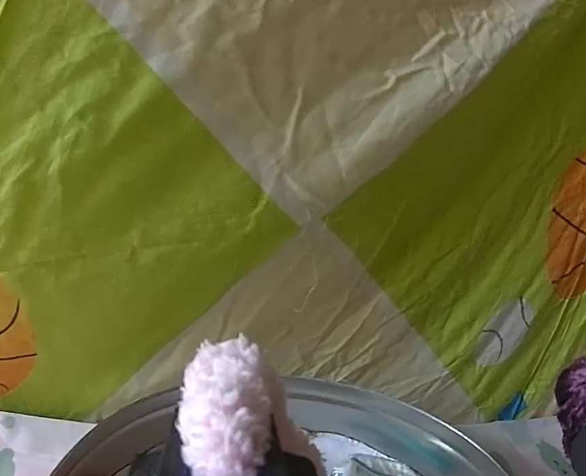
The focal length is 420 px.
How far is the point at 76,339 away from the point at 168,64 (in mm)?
188

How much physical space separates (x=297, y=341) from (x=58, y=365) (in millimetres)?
180

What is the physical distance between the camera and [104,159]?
21.0 centimetres

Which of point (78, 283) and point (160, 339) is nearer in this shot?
point (78, 283)

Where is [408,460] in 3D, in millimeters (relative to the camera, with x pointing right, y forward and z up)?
(93, 271, -159)

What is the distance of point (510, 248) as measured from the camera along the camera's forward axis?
0.33 metres

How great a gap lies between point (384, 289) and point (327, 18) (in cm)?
19.7

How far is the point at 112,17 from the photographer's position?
7.47 inches

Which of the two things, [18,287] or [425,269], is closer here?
[18,287]

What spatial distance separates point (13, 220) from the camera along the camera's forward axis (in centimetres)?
20.2

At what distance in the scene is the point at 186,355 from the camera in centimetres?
28.8

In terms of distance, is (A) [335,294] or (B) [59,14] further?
(A) [335,294]

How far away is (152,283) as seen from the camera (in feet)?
0.81

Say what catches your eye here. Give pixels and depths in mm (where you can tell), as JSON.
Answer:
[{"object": "big sheet", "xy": [98, 123], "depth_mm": 202}, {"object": "round tin", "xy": [378, 397], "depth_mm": 281}, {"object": "pink fluffy ring", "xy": [228, 465]}]

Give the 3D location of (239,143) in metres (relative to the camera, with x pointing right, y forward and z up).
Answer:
(-0.029, 0.232, 0.054)

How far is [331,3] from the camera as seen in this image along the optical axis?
223mm

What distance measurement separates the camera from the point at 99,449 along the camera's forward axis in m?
0.19

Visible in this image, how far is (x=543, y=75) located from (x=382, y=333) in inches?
10.22
